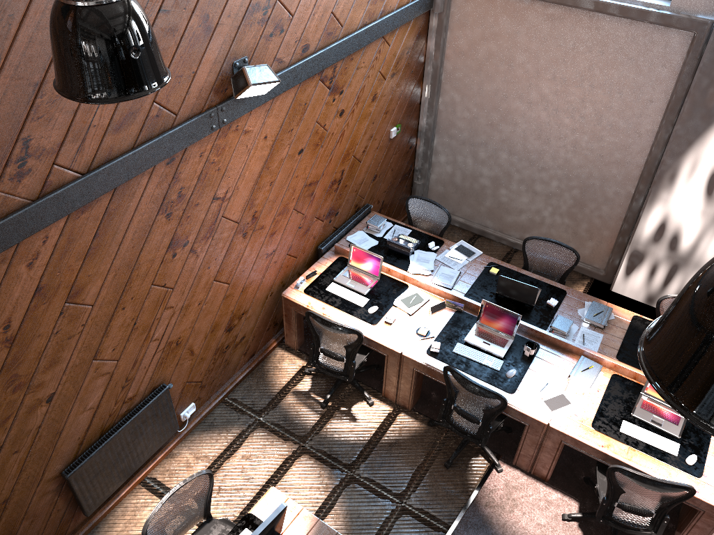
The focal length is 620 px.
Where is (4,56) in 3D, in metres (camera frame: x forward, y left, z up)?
(3.06, 1.74, 1.04)

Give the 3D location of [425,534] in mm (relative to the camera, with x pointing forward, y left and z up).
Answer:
(5043, -560, -2181)

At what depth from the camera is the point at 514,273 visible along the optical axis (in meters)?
6.42

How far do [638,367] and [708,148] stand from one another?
2166 millimetres

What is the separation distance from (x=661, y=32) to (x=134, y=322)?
5321mm

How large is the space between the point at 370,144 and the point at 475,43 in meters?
1.61

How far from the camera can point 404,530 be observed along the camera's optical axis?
16.6ft

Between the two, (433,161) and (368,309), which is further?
(433,161)

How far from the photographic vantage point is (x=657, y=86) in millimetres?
6032

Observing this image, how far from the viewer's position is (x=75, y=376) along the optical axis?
14.1ft

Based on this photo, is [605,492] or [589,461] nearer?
[605,492]

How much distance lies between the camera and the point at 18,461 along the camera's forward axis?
4133mm

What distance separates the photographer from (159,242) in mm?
4502

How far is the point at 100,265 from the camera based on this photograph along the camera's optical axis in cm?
410

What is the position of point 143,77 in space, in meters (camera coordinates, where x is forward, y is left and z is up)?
(2.38, 0.82, 0.73)

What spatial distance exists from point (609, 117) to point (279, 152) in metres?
3.52

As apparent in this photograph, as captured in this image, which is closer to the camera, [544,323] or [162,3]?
[162,3]

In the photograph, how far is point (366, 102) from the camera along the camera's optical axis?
6.36 m

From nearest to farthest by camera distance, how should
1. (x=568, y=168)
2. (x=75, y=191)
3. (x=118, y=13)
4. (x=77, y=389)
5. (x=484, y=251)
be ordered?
(x=118, y=13)
(x=75, y=191)
(x=77, y=389)
(x=568, y=168)
(x=484, y=251)

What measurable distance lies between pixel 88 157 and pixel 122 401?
2053 mm

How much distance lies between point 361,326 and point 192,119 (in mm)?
2492

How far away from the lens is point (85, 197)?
373cm

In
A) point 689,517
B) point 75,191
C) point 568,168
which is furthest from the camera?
point 568,168
